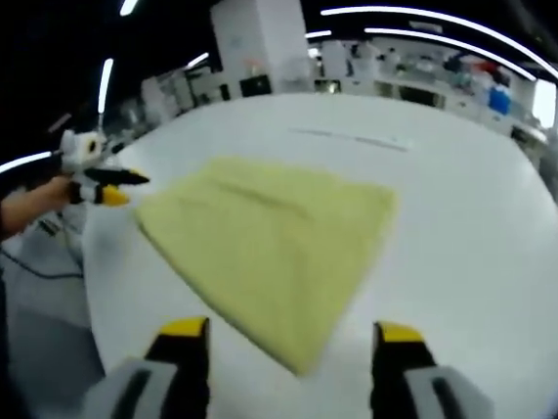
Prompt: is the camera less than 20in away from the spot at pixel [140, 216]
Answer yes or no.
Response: yes

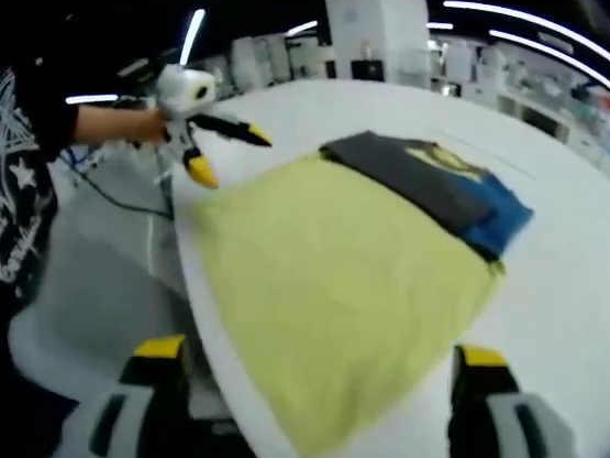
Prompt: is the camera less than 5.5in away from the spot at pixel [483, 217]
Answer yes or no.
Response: no

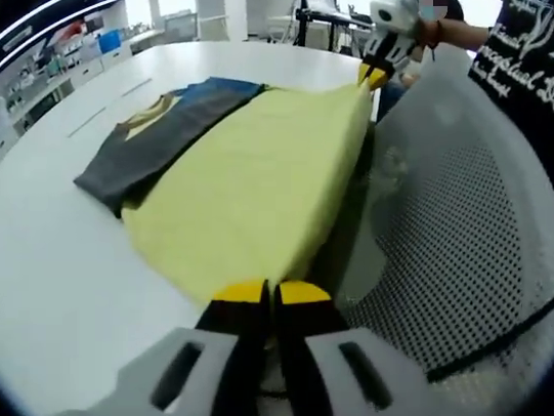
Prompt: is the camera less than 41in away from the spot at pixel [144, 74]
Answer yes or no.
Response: yes

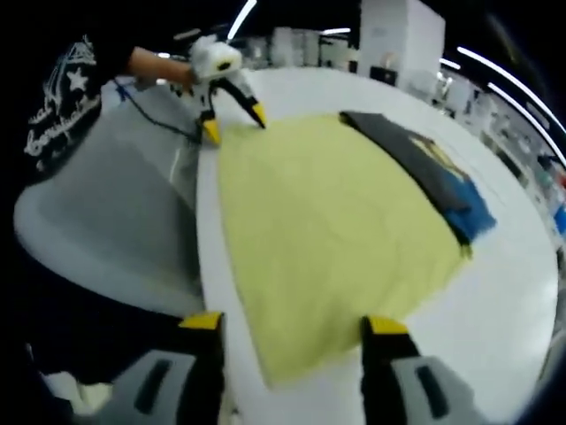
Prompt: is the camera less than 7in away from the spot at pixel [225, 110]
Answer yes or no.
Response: no

